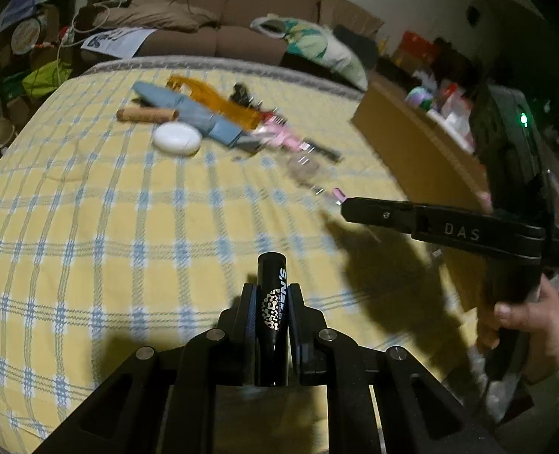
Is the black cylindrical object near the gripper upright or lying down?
The black cylindrical object is standing upright.
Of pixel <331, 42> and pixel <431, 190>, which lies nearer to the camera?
pixel <431, 190>
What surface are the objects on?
A yellow and blue checked cloth
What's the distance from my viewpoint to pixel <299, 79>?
approximately 47.0 cm
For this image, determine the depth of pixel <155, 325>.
approximately 10.8 cm
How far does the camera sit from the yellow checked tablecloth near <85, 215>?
approximately 12.6 cm
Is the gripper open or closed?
Mostly closed, around a black object
